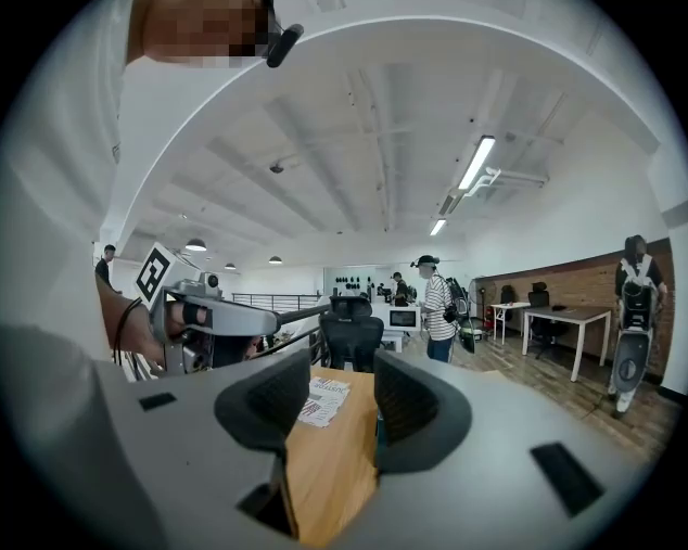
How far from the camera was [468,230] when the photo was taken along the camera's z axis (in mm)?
4542

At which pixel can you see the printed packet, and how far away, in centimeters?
(320, 399), 53.1 centimeters

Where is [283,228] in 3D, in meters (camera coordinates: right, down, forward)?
(-2.136, -1.653, 5.483)

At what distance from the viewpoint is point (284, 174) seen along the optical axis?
305.9 cm

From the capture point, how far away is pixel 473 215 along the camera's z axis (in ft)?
11.95

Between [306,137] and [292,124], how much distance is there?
0.33m

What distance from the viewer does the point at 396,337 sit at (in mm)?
1502

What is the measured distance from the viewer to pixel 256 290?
5.80 meters

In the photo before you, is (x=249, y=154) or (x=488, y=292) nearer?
(x=249, y=154)

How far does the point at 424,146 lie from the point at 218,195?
4557mm

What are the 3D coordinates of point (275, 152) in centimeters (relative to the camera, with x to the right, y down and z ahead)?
(-122.6, -218.4, 237.3)

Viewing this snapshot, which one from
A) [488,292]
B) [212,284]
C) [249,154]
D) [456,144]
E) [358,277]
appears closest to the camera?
[212,284]

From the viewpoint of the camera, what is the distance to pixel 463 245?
4.91 metres

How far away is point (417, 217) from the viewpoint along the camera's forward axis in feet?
15.41

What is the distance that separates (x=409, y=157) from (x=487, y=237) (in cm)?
313.1

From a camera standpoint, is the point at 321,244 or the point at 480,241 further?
the point at 321,244

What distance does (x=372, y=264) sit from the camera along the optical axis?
18.258ft

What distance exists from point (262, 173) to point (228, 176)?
2.409ft
